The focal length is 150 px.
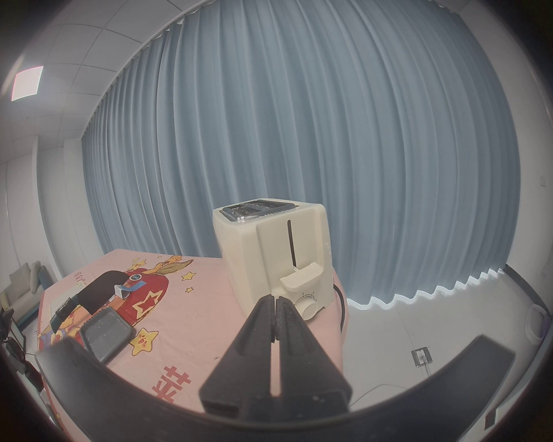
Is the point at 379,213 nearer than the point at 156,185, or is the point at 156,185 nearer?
the point at 379,213

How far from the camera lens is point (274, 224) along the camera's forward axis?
0.480ft

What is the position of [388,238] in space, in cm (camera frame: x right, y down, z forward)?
(68.8, 11.2, 78.9)

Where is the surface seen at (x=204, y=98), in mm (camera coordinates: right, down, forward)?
(-469, -797, 746)

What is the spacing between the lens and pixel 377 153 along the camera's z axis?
655 mm

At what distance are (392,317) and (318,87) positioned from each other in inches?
60.10

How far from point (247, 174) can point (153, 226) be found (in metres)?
1.110

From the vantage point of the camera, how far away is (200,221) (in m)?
1.029

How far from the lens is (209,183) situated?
0.892 m

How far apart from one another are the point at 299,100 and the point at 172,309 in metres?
0.980

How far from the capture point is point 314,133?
2.392ft

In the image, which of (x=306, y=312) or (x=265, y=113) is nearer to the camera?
(x=306, y=312)

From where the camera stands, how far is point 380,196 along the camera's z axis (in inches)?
28.01

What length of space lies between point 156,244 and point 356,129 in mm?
1891

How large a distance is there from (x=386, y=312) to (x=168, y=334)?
1264 millimetres

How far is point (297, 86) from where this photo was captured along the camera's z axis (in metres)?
0.636

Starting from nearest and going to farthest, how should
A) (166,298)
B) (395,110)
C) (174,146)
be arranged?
(166,298) → (395,110) → (174,146)

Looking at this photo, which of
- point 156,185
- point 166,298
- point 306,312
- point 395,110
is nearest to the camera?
point 306,312

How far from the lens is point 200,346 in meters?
0.156

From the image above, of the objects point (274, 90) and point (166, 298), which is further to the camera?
point (274, 90)

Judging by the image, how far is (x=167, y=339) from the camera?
0.160 metres

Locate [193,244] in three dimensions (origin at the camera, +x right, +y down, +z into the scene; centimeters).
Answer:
(-67.6, 19.3, 110.8)

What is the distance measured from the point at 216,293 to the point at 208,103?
1.070m
